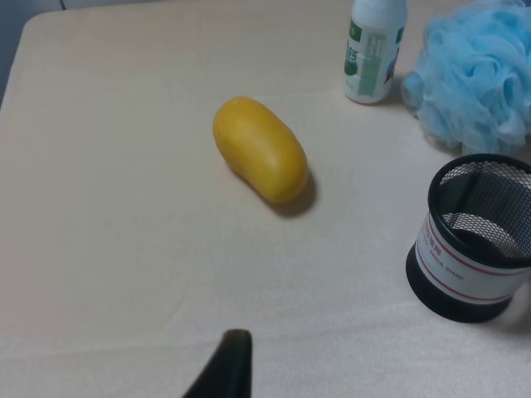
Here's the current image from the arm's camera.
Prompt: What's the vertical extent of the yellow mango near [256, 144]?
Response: It stands 2.1 inches high.

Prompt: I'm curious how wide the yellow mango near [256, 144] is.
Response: It measures about 2.4 inches.

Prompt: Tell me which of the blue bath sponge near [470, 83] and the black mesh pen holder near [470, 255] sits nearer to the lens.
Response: That would be the black mesh pen holder.

